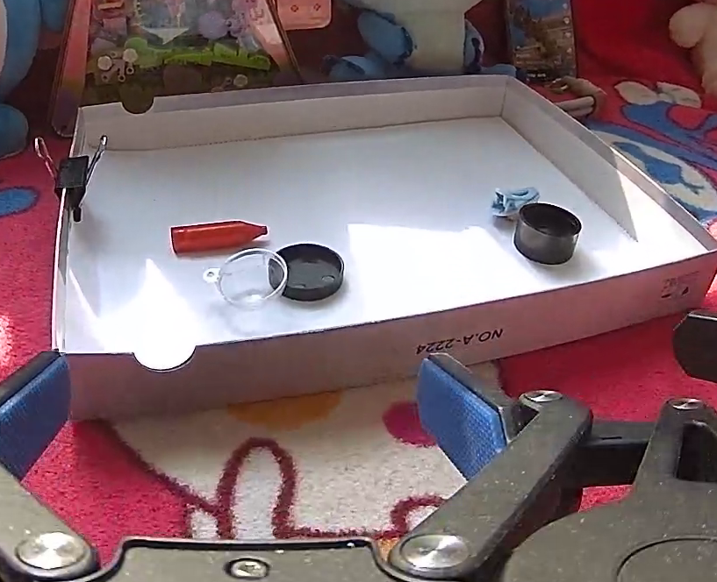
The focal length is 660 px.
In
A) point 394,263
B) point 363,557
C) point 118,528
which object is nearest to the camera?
point 363,557

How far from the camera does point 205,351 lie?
214 mm

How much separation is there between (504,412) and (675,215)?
262 millimetres

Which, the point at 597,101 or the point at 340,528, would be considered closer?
the point at 340,528

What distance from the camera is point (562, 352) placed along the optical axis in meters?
0.275

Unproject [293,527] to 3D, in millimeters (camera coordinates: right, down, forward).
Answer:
(-18, 76, 199)

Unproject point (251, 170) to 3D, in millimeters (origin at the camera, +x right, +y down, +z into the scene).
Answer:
(-62, -70, 373)

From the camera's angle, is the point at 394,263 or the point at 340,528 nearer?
the point at 340,528

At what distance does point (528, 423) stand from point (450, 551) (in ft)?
0.114

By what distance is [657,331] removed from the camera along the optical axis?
0.290 m

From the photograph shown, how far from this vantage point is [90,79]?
1.310 feet

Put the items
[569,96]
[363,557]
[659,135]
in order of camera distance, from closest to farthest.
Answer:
[363,557]
[659,135]
[569,96]

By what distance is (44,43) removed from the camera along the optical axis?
384mm

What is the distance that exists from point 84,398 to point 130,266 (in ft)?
0.305

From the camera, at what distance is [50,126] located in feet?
1.375

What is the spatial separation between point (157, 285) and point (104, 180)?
0.344ft

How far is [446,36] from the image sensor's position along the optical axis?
44.9cm

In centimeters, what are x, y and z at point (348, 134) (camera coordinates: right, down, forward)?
(-0.5, -10.1, 41.8)

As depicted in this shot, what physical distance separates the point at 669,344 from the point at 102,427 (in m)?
0.245

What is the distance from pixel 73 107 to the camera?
40.3 cm

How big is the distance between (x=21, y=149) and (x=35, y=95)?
0.162 ft

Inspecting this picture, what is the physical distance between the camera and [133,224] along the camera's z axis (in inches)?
12.54

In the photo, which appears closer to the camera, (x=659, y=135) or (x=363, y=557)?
(x=363, y=557)
